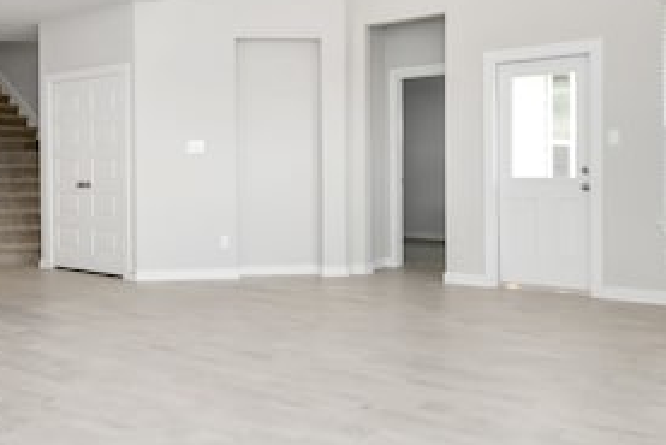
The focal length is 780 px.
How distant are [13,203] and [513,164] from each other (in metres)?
6.20

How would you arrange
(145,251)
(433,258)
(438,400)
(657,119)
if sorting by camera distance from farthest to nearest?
(433,258)
(145,251)
(657,119)
(438,400)

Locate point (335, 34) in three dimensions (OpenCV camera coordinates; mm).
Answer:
(9, -1935, 7931)

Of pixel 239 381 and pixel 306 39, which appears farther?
pixel 306 39

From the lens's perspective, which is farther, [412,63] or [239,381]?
[412,63]

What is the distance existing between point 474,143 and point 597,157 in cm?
112

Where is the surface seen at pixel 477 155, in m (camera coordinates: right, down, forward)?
(1.33, -0.64, 7.44)

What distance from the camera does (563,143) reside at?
7047mm

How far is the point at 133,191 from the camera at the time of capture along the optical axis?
7592 millimetres

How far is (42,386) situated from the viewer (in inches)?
156

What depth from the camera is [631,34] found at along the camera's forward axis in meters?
6.56

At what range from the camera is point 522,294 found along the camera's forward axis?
7.02m

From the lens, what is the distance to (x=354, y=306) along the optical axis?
6.34 metres

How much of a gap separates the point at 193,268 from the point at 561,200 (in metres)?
3.53

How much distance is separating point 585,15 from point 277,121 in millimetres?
3093

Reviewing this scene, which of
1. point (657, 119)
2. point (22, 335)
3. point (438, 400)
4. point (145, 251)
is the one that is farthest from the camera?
point (145, 251)

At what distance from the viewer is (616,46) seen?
664 centimetres

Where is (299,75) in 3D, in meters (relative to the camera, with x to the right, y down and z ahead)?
(-0.37, -1.54, 8.07)

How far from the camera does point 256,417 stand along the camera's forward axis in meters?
3.56

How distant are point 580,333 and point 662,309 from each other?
4.24ft

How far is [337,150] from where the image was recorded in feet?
26.3

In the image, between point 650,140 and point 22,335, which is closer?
point 22,335

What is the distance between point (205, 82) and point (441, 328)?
11.9ft
